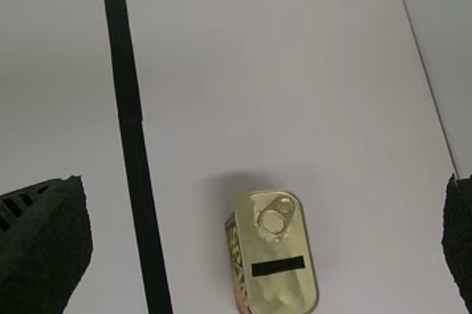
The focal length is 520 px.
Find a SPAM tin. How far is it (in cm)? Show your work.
Location: (273, 289)
Edges: (231, 263), (309, 248)
Apparent size = sqrt((309 - 231)**2 + (263 - 248)**2) = 79 px
Real size ~ 6.2 cm
Depth = focal length * real size / apparent size = 520 * 6.2 / 79 = 40.8 cm
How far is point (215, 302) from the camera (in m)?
0.416
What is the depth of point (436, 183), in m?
0.525
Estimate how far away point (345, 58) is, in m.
0.537
